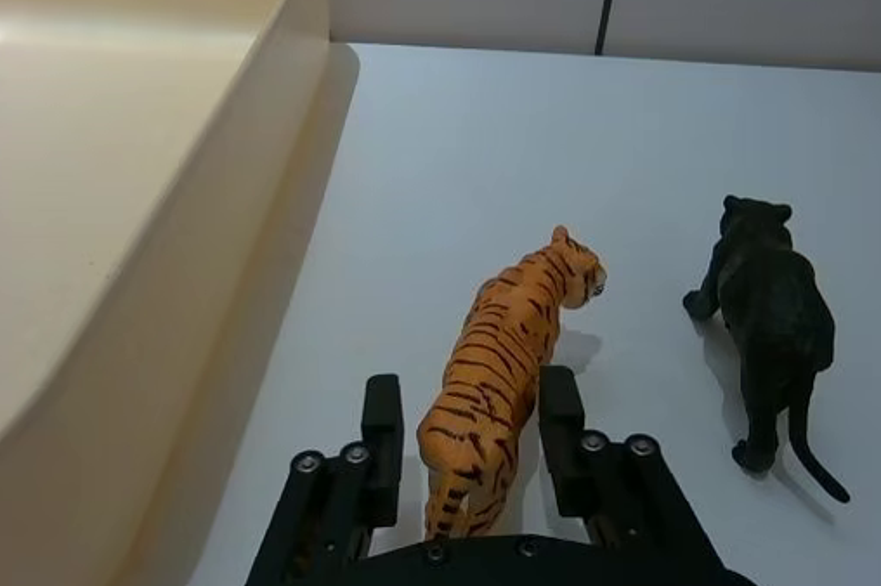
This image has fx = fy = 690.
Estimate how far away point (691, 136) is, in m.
0.349
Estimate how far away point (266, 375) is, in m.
0.233
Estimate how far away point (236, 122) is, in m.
0.211
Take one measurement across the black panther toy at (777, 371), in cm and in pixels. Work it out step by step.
True size ≈ 9.3 cm
Endpoints: (723, 203), (811, 477)
Size in the image = √((811 - 723)² + (477 - 203)²) = 288 px
